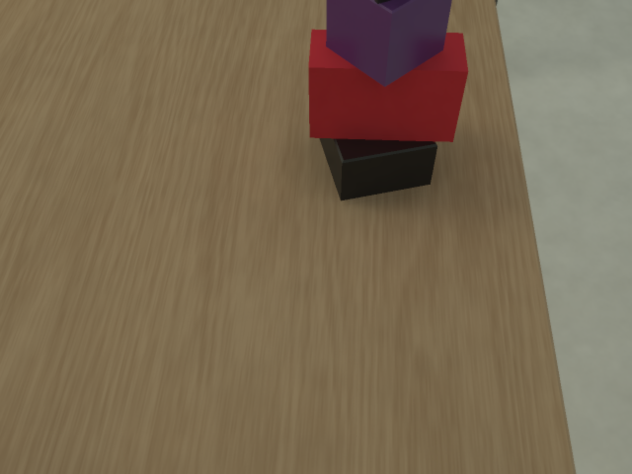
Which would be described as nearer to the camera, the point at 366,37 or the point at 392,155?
the point at 366,37

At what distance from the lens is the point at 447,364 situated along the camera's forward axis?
33.8 cm

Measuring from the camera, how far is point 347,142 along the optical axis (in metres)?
0.39

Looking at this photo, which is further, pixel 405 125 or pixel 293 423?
pixel 405 125

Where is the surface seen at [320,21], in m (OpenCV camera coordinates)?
(0.003, -0.163, 0.513)

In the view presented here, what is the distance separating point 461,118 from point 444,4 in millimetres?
128

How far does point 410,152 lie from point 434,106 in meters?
0.03

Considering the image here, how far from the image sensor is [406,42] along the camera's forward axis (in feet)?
1.07

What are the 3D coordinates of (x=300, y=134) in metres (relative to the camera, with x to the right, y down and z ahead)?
(-0.010, -0.066, 0.438)

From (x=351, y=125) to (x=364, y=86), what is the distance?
0.03 metres

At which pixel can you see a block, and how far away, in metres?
(392, 107), 0.366 metres

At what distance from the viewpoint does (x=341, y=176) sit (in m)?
0.39

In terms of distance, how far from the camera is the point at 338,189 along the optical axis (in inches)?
15.87

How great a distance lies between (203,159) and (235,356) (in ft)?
0.46

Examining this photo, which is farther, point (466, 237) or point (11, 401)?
point (466, 237)

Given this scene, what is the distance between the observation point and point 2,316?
35.7cm

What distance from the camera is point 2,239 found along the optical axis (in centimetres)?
38.8

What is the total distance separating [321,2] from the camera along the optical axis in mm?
527
